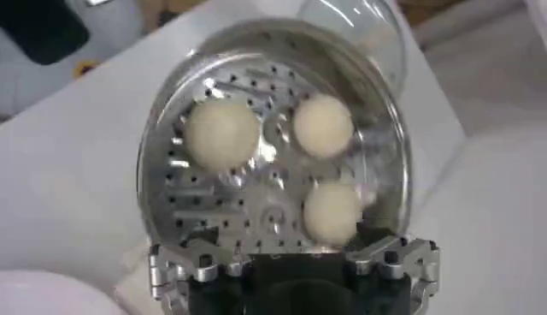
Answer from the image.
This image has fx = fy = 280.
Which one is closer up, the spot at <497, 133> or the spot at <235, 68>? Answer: spot at <235, 68>
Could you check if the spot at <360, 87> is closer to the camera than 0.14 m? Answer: No
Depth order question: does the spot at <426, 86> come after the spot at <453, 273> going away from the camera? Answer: Yes
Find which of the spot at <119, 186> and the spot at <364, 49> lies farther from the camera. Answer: spot at <364, 49>
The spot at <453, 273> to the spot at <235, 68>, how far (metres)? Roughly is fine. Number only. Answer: 0.49
